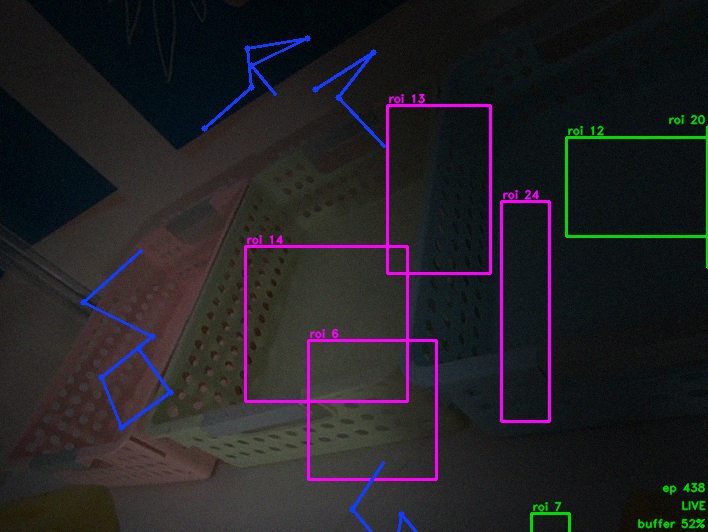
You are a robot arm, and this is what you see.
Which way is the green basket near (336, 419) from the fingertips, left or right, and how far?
1.7 centimeters to the left

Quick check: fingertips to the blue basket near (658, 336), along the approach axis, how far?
9.2 centimeters

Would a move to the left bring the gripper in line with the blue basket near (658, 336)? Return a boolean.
False

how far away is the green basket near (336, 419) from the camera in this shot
30.4 centimeters

